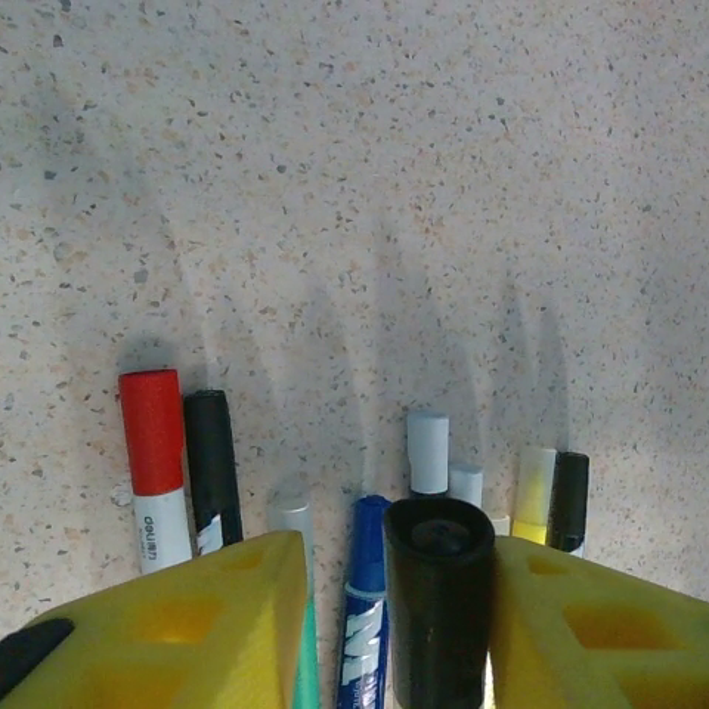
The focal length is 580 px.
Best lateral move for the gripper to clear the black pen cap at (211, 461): right.
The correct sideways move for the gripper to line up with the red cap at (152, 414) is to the left.
